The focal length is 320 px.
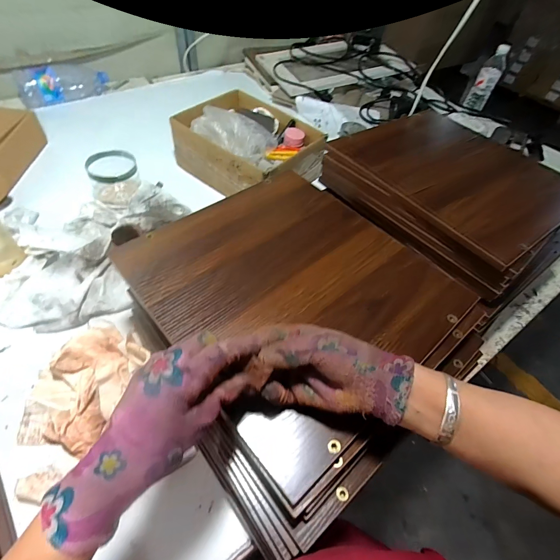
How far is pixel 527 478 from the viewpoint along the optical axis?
0.263 metres

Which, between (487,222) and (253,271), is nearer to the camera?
(253,271)

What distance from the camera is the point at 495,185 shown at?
1.841 ft

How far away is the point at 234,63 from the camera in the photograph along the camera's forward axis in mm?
1354

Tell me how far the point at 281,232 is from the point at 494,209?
0.362 m

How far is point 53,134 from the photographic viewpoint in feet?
3.328

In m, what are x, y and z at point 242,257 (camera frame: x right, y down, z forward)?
(-0.052, -0.031, 0.446)

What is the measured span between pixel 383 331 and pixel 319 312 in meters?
0.080

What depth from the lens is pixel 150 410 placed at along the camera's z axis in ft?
0.730

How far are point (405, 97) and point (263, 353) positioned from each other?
1.229 meters

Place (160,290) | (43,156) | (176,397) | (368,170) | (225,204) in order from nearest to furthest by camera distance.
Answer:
(176,397) → (160,290) → (225,204) → (368,170) → (43,156)

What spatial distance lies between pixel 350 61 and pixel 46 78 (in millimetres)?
1077

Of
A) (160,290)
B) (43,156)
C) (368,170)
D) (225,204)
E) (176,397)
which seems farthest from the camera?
(43,156)

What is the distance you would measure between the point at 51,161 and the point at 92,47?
16.05 inches

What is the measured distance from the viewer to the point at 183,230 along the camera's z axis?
477 mm

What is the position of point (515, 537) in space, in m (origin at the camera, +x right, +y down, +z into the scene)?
(0.730, 0.798, 0.998)

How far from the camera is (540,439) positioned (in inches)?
10.06

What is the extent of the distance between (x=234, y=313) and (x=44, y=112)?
107.1 centimetres

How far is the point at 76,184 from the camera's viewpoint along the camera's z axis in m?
1.075

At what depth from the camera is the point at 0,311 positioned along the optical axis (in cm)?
56.5

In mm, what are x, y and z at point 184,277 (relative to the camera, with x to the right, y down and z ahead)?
(-124, -3, 420)

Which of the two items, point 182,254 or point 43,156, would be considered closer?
point 182,254

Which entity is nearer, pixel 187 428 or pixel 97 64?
pixel 187 428
